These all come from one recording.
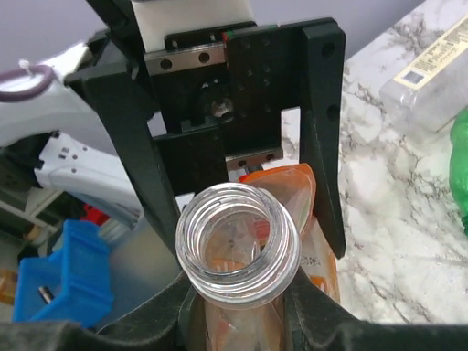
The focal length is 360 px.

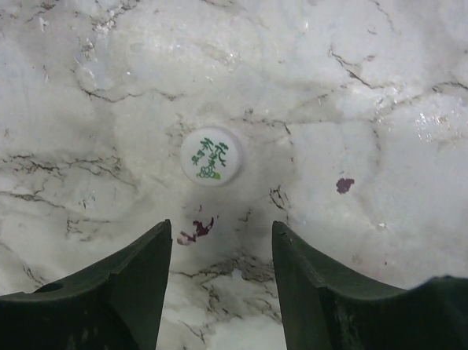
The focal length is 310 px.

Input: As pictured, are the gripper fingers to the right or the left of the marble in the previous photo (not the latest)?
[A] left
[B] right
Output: A
